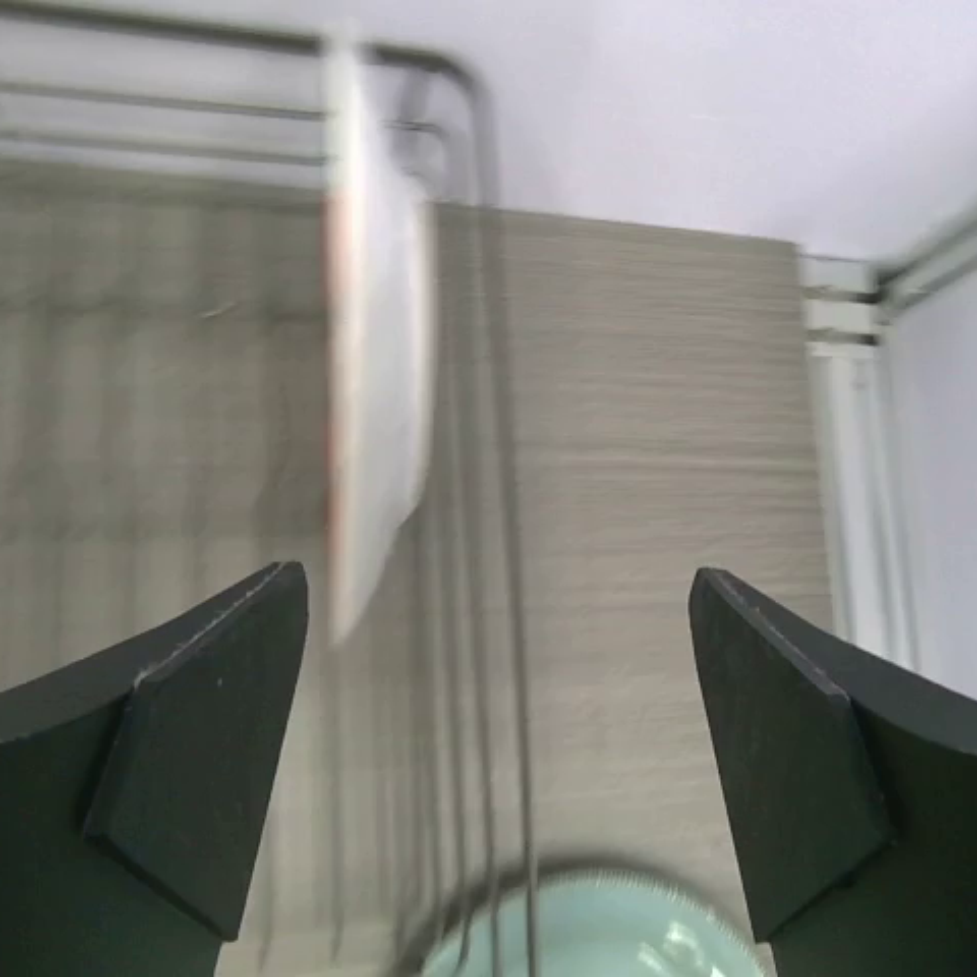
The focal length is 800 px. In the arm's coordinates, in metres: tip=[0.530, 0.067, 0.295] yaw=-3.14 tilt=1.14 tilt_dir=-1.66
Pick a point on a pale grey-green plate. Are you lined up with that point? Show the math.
Pale grey-green plate: pixel (609, 941)
Going straight down, the gripper lands at: (394, 653)
Error right in the image ≈ 0.111 m
Error up in the image ≈ -0.136 m
Image right, in the arm's axes = (cos(yaw), sin(yaw)) = (cos(-3.14), sin(-3.14)) = (-1.000, -0.002)
Image up, in the arm's axes = (-sin(yaw), cos(yaw)) = (0.002, -1.000)
Move = error right * image right + error up * image up = 0.111 * (-1.000, -0.002) + (-0.136) * (0.002, -1.000) = (-0.111, 0.136) m
Goal = tip + move = (0.530, 0.067) + (-0.111, 0.136) = (0.419, 0.203) m
Distance to move = sqrt((-0.111)^2 + 0.136^2) = 0.176 m
Lined up (within 0.02 m)? 0.176 >= 0.02, so no
